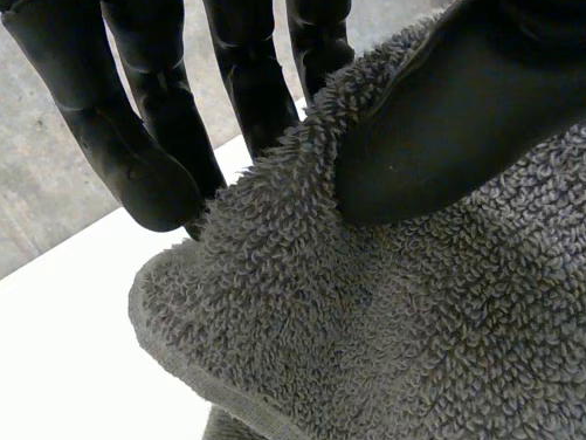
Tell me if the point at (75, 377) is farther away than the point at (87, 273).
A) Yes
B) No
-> B
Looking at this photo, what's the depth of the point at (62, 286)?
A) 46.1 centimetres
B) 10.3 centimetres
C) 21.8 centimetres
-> A
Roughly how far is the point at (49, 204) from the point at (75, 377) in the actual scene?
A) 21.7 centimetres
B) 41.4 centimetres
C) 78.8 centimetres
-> B
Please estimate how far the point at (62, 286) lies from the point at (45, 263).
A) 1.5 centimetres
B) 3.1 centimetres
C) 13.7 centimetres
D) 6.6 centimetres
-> C
